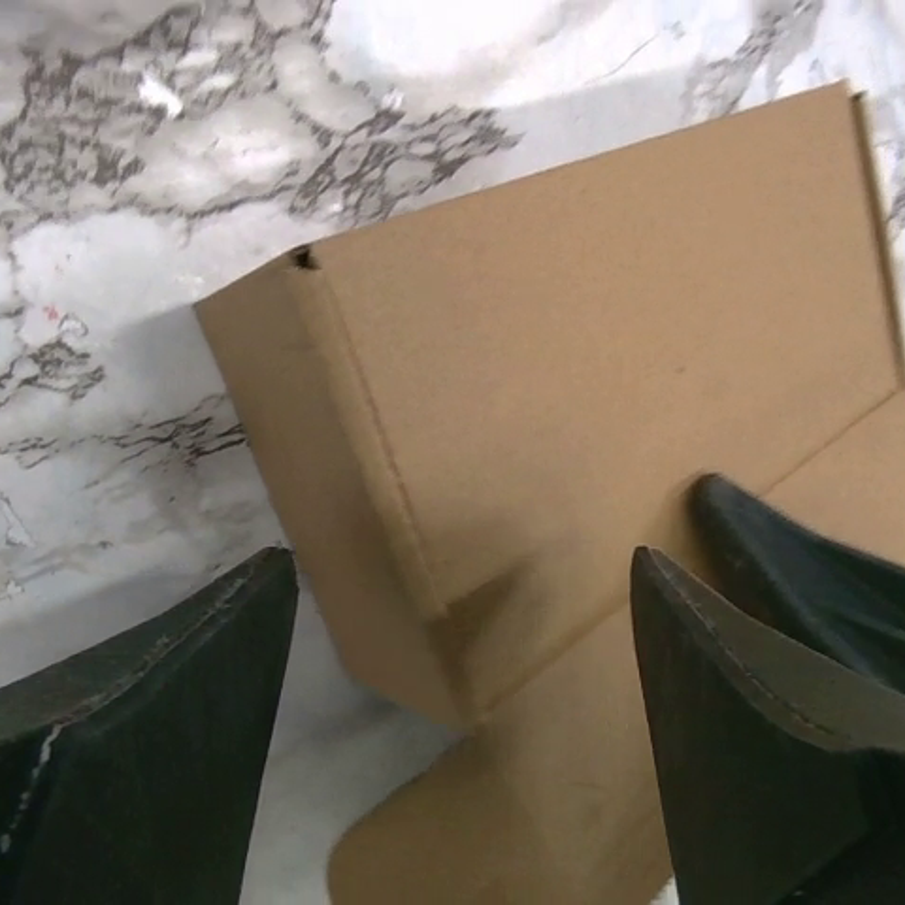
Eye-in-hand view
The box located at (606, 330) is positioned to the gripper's right.
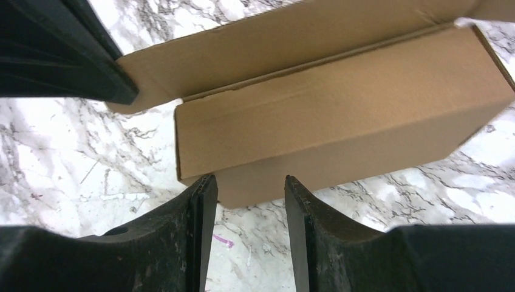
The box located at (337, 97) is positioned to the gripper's right.
